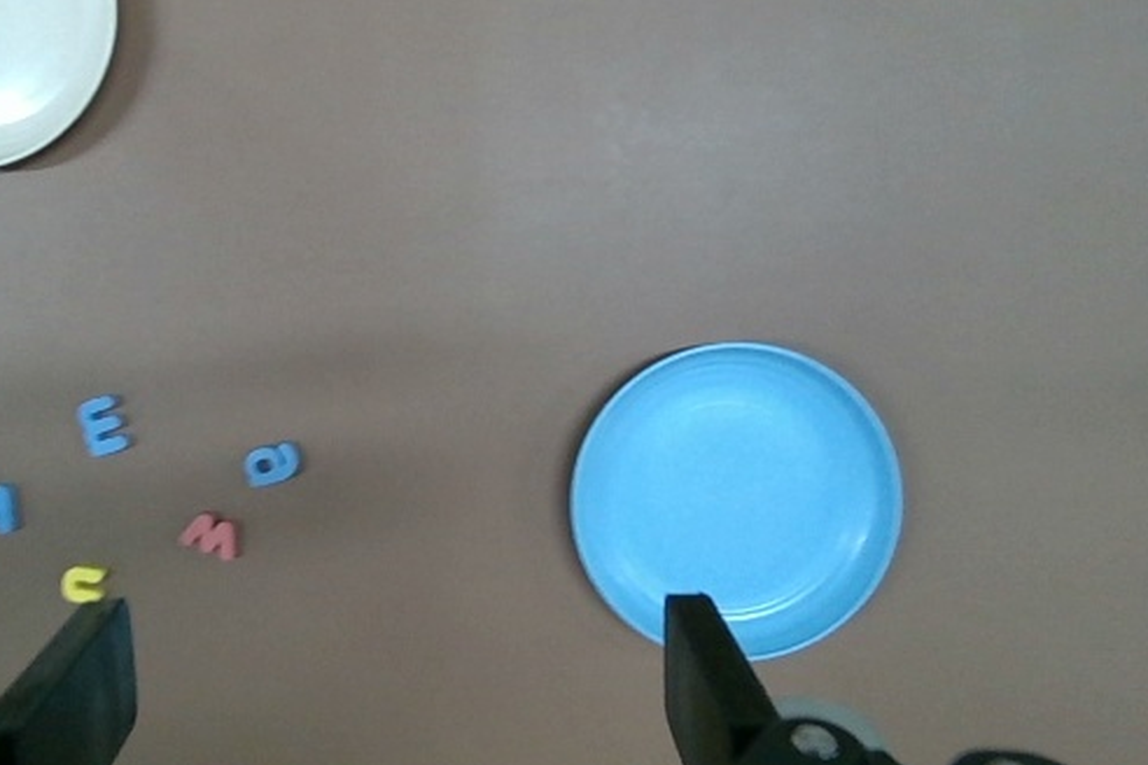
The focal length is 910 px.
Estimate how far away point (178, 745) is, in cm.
59.7
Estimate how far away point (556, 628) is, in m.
0.580
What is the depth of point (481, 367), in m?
0.576
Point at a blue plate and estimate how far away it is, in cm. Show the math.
Position in the image: (738, 474)
Opposite edges: (577, 468), (898, 527)
Size in the image = sqrt((898 - 577)^2 + (527 - 468)^2) = 326 px
True size: about 19.8 cm
Distance = focal length * true size / size in the image = 910 * 19.8 / 326 = 55.3 cm
